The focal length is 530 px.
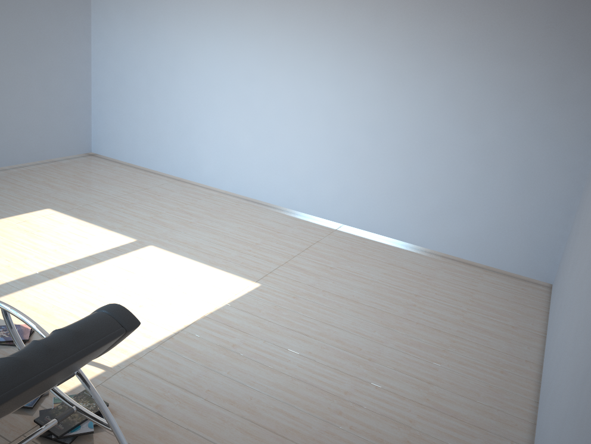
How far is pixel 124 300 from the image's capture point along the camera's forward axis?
3989 mm

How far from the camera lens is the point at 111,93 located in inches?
287

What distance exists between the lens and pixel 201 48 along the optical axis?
6.45 metres

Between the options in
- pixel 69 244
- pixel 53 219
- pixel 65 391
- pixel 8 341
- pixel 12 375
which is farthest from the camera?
pixel 53 219

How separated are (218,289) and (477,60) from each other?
3.26 metres

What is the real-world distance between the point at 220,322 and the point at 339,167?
2.73 meters

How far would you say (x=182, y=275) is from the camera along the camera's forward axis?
177 inches

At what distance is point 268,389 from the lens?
321 centimetres

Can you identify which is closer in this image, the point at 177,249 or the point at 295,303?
the point at 295,303

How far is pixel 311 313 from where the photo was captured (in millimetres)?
4163

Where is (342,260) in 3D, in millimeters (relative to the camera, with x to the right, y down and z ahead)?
(471, 382, 5246)

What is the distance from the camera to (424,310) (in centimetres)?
446

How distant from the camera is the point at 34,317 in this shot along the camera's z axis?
3630mm

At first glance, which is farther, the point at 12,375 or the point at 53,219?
the point at 53,219

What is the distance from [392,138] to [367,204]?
80 centimetres

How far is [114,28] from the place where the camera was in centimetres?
699

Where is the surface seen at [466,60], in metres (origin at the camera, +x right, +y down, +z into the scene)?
(1.65, -1.56, 5.12)

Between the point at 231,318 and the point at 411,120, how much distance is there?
2899mm

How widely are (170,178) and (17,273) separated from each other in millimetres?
3170

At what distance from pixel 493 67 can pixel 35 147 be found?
5.60 m

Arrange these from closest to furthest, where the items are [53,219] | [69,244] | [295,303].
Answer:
[295,303] → [69,244] → [53,219]

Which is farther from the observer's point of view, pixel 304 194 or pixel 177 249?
pixel 304 194

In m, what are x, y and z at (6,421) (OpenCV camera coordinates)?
(-1.48, 1.02, 2.71)
